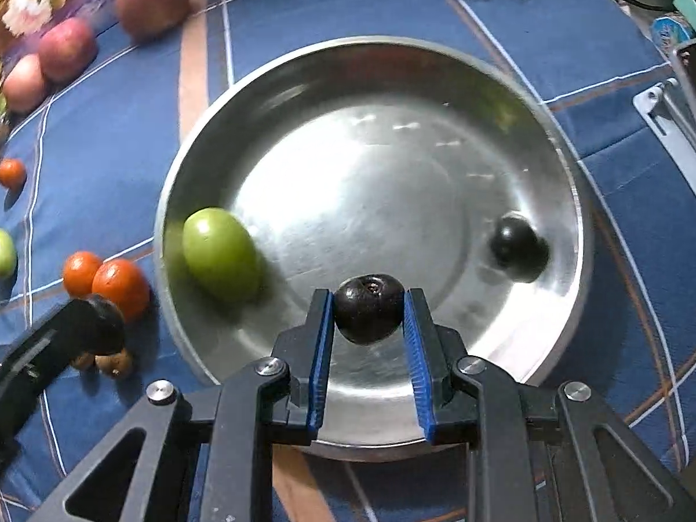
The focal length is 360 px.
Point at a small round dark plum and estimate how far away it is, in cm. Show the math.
Pixel: (367, 302)
Opposite edges: (369, 274), (369, 343)
Size in the image = 343 - 274 = 69 px
Physical size ≈ 2.4 cm
Depth = focal length · physical size / size in the image = 360 · 2.4 / 69 = 12.5 cm
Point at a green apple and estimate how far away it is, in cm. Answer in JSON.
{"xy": [219, 250], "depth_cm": 16.5}
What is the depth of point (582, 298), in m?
0.14
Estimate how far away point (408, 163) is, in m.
0.21
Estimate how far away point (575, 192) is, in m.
0.16
